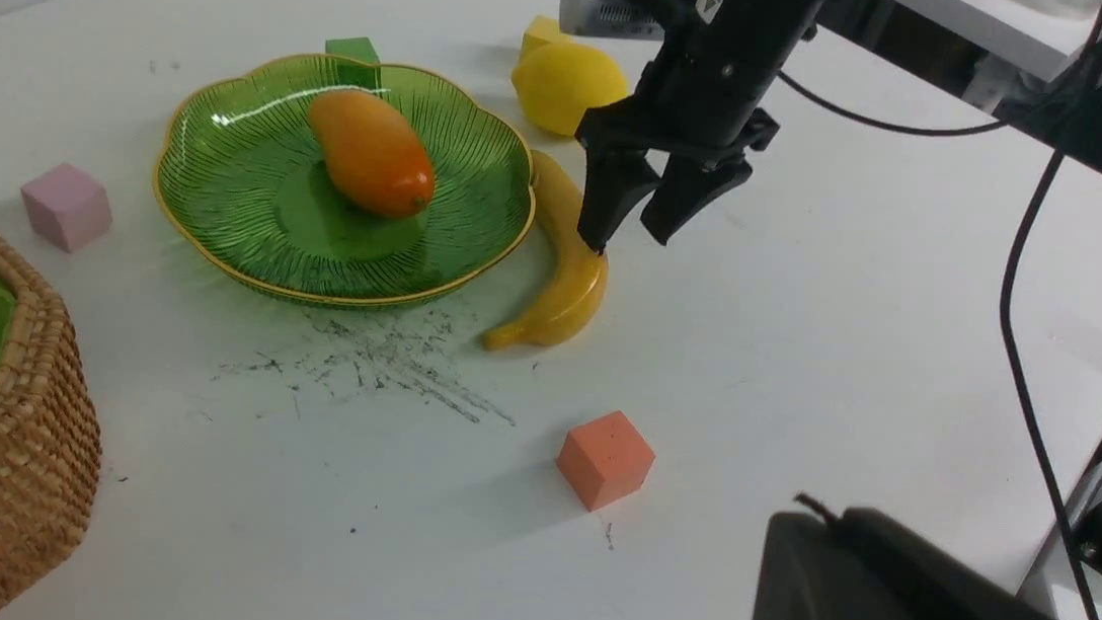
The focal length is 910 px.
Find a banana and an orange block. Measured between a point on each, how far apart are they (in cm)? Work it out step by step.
Banana: at (565, 306), depth ≈ 56.6 cm
Orange block: at (606, 458), depth ≈ 49.5 cm
Difference across the image ≈ 8.7 cm
Depth difference = 56.6 − 49.5 = 7.1 cm
Total distance = √(difference across the image² + depth difference²) = √(8.7² + 7.1²) = 11.2 cm
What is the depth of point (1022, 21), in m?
1.039
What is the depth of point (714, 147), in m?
0.511
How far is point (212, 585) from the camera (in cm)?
45.2
